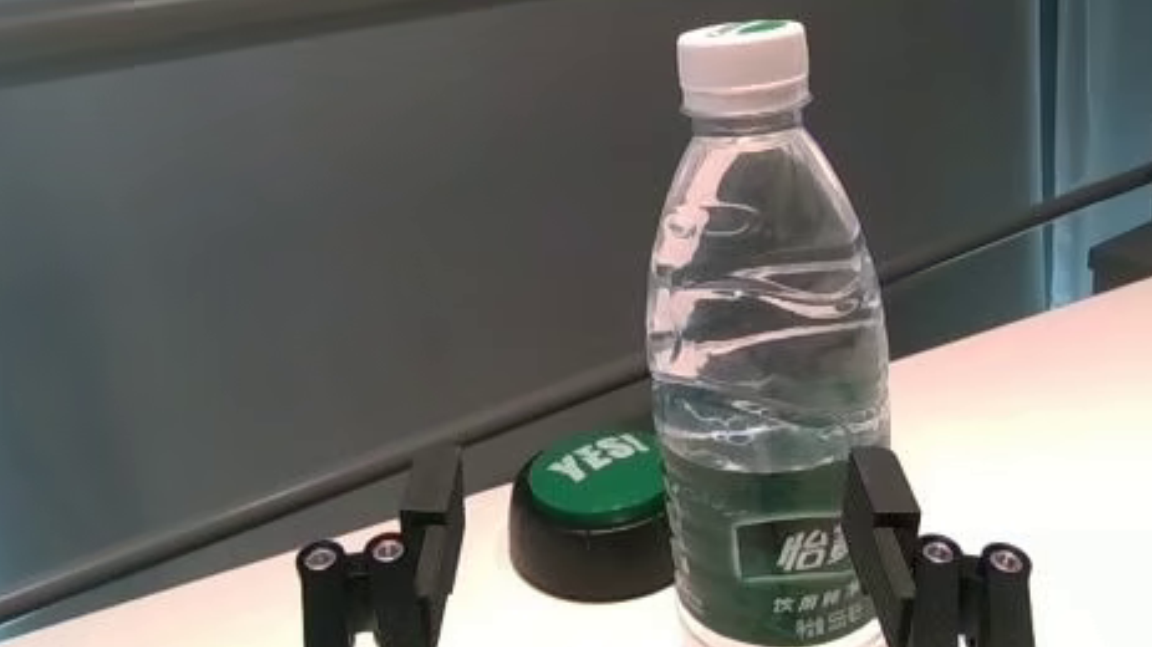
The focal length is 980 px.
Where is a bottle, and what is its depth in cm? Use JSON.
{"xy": [775, 364], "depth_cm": 23.4}
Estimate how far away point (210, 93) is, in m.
0.802
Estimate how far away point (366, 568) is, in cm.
14.2
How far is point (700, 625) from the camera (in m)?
0.267
